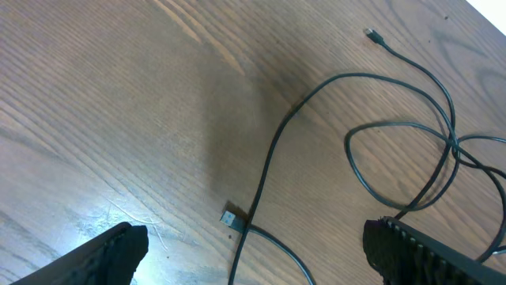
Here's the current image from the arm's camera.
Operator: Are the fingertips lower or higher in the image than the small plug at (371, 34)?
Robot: The fingertips are lower in the image.
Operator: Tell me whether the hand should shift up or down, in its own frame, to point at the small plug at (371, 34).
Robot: In the gripper's own frame, pointing straight at the small plug at (371, 34) requires the gripper to move up.
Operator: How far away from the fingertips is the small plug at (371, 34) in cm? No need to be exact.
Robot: The small plug at (371, 34) is located 36 cm from the end effector's fingertips.
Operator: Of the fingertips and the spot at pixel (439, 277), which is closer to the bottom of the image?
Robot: The spot at pixel (439, 277) is nearer the bottom of the image than the fingertips.
